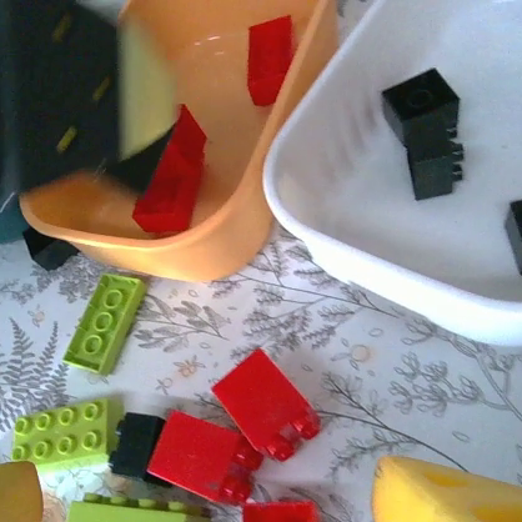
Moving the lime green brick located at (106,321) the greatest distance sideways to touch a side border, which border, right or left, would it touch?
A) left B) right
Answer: B
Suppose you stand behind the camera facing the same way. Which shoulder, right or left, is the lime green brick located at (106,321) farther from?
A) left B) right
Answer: B
